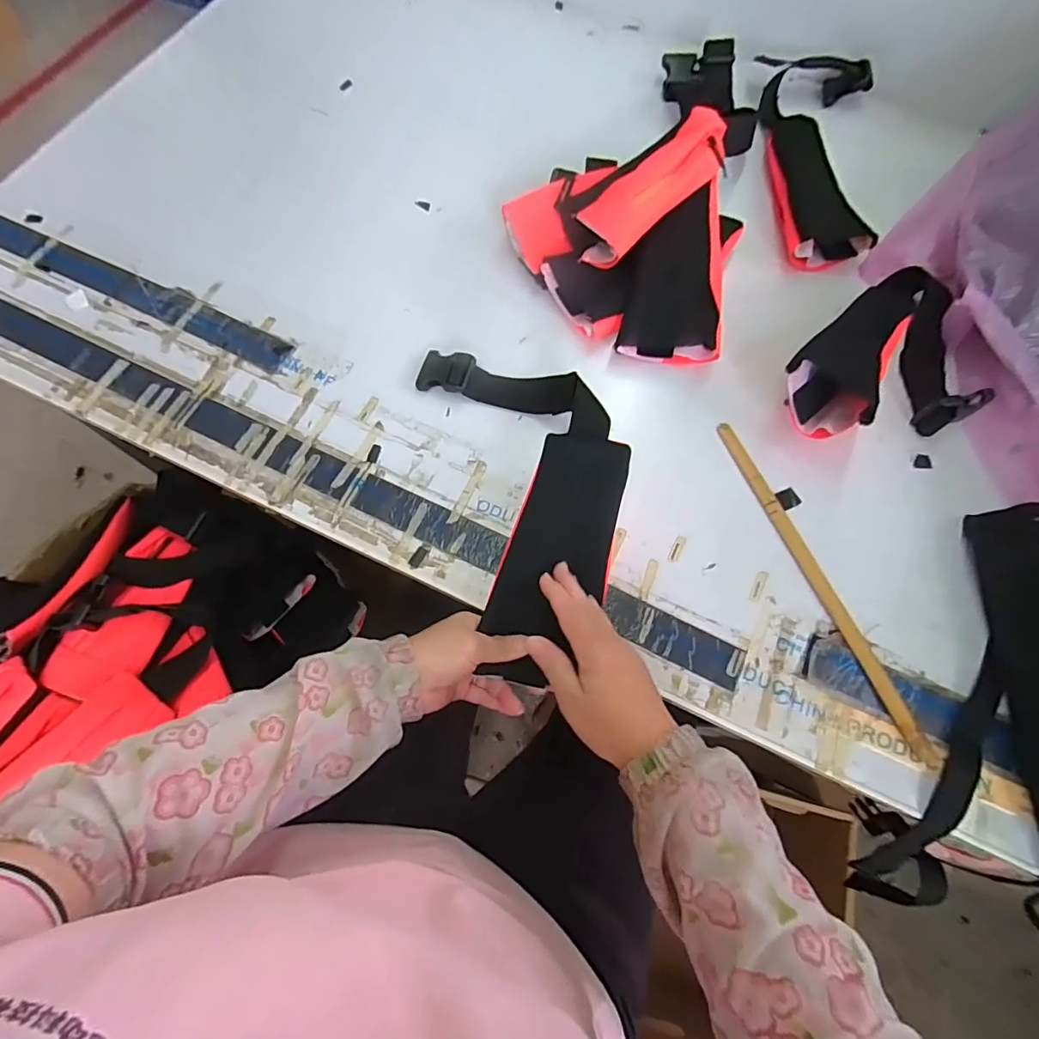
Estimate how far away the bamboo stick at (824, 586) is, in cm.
49.5
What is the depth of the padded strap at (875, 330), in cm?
53.8
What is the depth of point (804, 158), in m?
0.65
